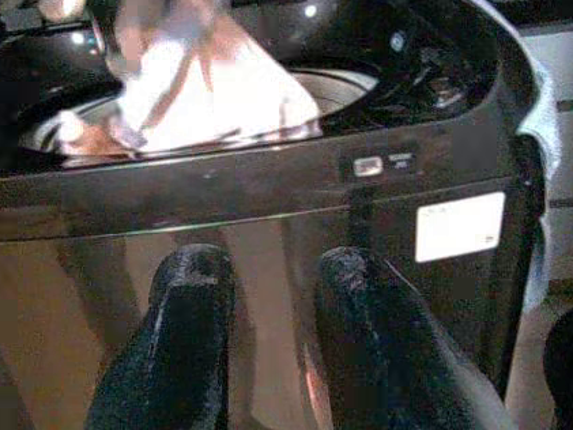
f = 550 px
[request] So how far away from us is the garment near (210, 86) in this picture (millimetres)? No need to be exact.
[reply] about 445 millimetres
